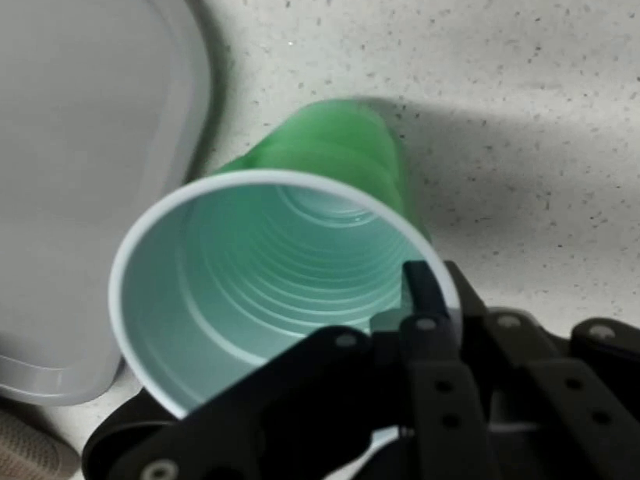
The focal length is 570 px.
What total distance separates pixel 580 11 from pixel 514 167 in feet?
0.236

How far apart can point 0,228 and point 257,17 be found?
18.6cm

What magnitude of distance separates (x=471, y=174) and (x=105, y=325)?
23.1 centimetres

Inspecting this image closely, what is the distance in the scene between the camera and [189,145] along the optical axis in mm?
258

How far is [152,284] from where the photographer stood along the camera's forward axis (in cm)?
16.7

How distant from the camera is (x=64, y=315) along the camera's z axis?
347mm

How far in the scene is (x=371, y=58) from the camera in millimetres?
242

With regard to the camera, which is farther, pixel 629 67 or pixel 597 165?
pixel 597 165

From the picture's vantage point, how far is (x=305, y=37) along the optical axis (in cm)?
24.0

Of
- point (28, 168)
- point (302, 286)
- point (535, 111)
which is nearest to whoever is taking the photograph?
point (302, 286)

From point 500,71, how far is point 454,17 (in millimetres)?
31

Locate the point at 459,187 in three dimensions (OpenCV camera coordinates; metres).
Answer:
(0.068, -0.026, 0.275)

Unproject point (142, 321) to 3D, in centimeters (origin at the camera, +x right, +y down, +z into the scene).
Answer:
(-5.1, 2.3, 16.3)

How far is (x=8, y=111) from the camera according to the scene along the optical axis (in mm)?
269

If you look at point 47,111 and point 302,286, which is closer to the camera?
point 302,286

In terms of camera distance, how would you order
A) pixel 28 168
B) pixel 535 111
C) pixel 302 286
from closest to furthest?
pixel 302 286, pixel 535 111, pixel 28 168

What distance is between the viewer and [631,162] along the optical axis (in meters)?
0.259

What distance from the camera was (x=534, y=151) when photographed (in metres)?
0.260

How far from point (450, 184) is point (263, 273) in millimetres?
108

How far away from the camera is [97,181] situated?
0.945 feet

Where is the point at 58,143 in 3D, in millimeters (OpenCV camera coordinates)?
(-126, -47, 277)

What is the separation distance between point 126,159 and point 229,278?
0.110 meters

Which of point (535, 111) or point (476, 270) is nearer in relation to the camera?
point (535, 111)
